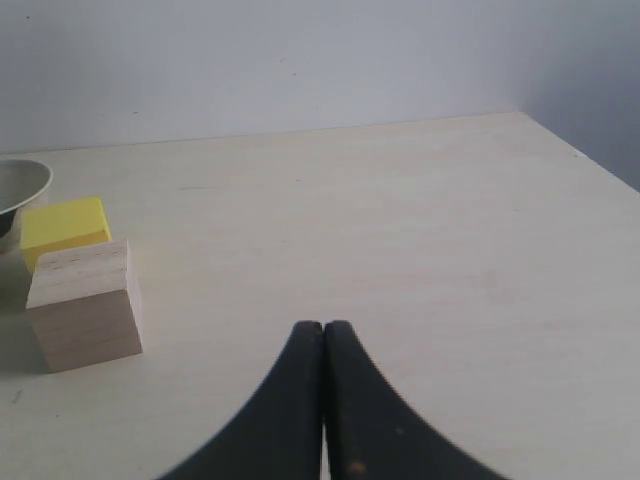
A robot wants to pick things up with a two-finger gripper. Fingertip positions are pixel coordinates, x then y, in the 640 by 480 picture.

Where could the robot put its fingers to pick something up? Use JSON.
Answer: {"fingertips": [[27, 340], [150, 278]]}

